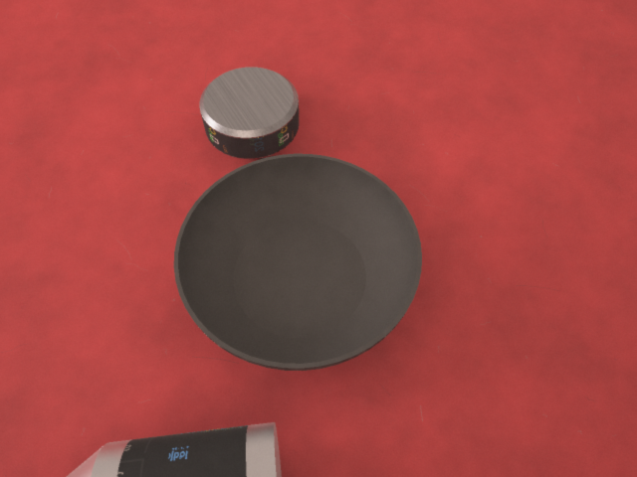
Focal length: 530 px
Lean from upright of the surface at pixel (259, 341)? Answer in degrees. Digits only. 54
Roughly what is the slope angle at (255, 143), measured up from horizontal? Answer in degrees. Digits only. 90
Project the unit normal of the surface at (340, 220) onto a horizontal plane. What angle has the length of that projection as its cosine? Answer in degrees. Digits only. 57
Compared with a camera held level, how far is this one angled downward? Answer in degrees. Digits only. 58
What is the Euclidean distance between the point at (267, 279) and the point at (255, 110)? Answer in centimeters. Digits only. 14.8
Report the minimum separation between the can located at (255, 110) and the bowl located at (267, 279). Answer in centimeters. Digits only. 3.7
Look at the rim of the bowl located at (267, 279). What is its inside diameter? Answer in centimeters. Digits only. 16.3
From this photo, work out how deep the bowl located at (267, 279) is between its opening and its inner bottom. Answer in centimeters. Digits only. 4.0
